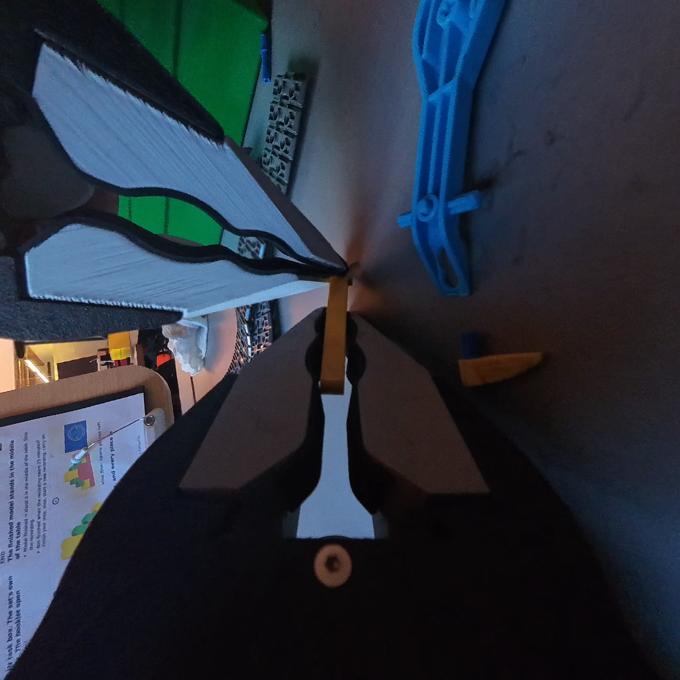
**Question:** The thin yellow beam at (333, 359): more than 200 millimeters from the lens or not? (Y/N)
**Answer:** N

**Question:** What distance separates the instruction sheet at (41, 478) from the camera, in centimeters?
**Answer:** about 33.6 centimeters

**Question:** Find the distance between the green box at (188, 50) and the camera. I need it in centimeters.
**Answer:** about 18.9 centimeters

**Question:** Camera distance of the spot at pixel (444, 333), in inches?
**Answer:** about 4.3 inches

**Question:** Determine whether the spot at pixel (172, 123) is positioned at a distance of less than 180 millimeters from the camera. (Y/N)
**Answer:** Y

